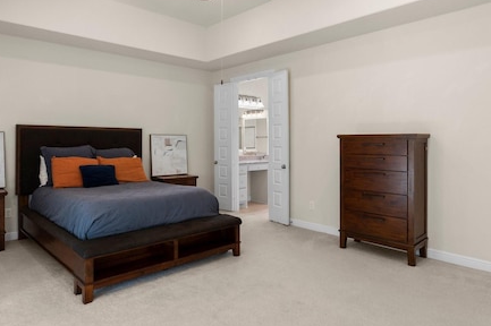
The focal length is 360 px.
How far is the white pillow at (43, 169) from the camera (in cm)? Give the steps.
Opposite edges: (40, 155), (44, 185)
True size ≈ 37.4 cm
Size in the image = √((44 - 40)² + (185 - 155)²) = 30 px
Depth = focal length · true size / size in the image = 360 · 37.4 / 30 = 448.8 cm
